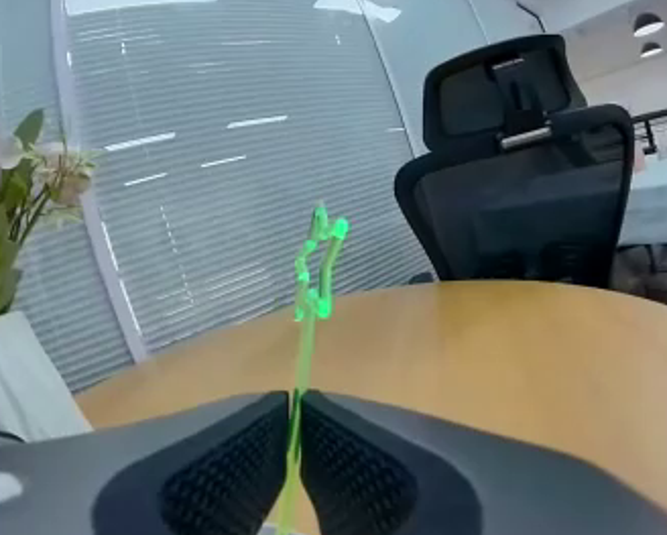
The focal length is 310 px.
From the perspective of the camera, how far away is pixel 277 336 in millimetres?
610

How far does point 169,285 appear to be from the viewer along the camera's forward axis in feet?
2.237

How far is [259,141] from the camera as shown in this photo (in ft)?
2.625

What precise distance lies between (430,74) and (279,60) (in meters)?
0.548

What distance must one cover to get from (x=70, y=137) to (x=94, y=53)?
0.795 ft

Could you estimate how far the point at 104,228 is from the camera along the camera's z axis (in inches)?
23.28

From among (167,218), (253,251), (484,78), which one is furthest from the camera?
(253,251)

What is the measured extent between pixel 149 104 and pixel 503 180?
0.832 metres

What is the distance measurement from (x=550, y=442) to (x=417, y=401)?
13.8cm

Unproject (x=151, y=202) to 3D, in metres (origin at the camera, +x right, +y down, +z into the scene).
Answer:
(-0.436, -0.153, 0.650)

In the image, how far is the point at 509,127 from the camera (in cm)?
48.1

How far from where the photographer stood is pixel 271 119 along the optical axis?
819 millimetres

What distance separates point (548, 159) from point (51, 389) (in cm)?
73.3

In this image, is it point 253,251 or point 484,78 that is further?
point 253,251

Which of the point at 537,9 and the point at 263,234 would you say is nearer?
the point at 263,234

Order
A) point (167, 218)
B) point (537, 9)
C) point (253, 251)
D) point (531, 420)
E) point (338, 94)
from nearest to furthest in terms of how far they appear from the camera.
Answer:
point (531, 420)
point (167, 218)
point (253, 251)
point (338, 94)
point (537, 9)

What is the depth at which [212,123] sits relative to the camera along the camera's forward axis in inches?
28.53

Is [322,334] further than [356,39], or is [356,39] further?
[356,39]

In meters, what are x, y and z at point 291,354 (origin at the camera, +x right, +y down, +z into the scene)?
(-0.069, 0.151, 0.517)

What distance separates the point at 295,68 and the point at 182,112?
40.8 centimetres

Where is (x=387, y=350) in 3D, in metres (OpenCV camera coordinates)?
(0.079, 0.121, 0.446)

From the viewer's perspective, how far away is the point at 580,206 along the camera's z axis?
53.8 centimetres

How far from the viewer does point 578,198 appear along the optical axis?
1.736 ft
